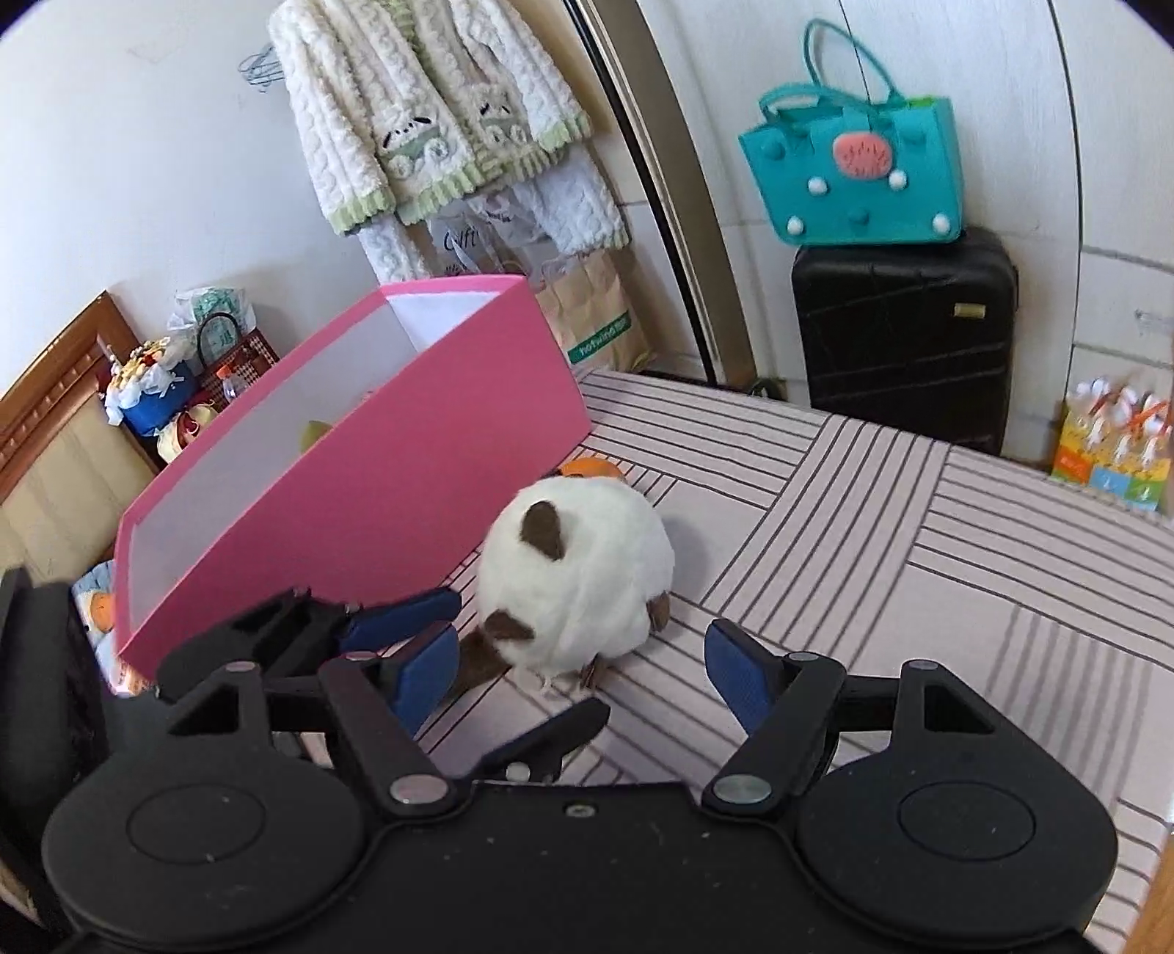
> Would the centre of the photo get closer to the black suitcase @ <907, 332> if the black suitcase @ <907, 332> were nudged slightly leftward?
Yes
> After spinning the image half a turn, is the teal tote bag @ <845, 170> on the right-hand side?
No
